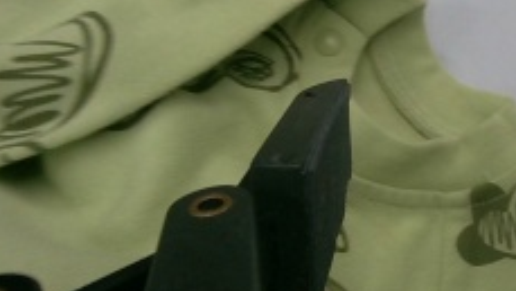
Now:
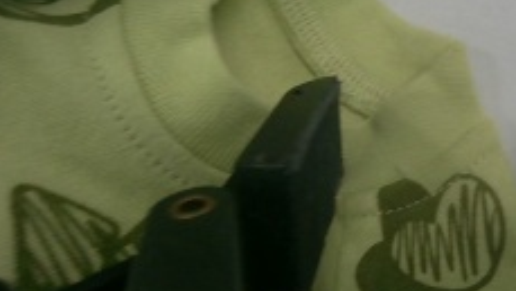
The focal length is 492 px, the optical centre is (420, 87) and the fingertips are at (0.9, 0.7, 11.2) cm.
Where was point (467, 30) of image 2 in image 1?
[513, 91]
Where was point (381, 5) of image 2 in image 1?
[452, 78]
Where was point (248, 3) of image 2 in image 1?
[366, 80]
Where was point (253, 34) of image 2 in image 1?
[371, 100]
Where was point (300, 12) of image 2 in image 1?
[399, 84]
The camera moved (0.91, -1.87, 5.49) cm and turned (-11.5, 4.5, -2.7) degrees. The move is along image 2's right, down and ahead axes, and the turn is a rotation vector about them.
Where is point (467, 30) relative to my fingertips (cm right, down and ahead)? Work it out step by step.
Same point in image 1: (513, 91)
Lens distortion: small
With the camera's turn undone = (513, 91) rotated by (11.5, -4.5, 2.7) degrees = (477, -5)
Shift in y = -5 - 30 = -35 px
Pixels from centre = -5 - 87 = -92 px
Depth = (focal length · move down - pixels from centre · move ahead) / shift = (492 · (-1.87) - (-92) · 5.49) / (-35) = (-920.04 - (-505.08)) / (-35) = -414.96 / (-35) = 11.9 cm
Right of the camera = (x - centre x) · depth / focal length = (467 - 420) · 11.9 / 492 = 1.1 cm
Down from the camera = (y - centre y) · depth / focal length = (30 - 87) · 11.9 / 492 = -1.4 cm
Offset = (right, down, depth) - fingertips = (1.1, -1.4, 11.9) - (0.9, 0.7, 11.2) = (0.2, -2.1, 0.7) cm
Is that point where the fingertips would close? maybe
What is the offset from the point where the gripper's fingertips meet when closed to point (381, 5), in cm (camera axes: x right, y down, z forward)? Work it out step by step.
Same point in image 1: (452, 78)
Lens distortion: small
With the camera's turn undone = (452, 78) rotated by (11.5, -4.5, 2.7) degrees = (416, -22)
Shift in x = 416 - 381 = 35 px
Pixels from centre = 416 - 420 = -4 px
Depth = (focal length · move right - pixels from centre · move ahead) / shift = (492 · 0.91 - (-4) · 5.49) / 35 = (447.72 - (-21.96)) / 35 = 469.68 / 35 = 13.4 cm
Right of the camera = (x - centre x) · depth / focal length = (381 - 420) · 13.4 / 492 = -1.1 cm
Down from the camera = (y - centre y) · depth / focal length = (5 - 87) · 13.4 / 492 = -2.2 cm
Offset = (right, down, depth) - fingertips = (-1.1, -2.2, 13.4) - (0.9, 0.7, 11.2) = (-2.0, -2.9, 2.2) cm
Is that point where the fingertips would close? no
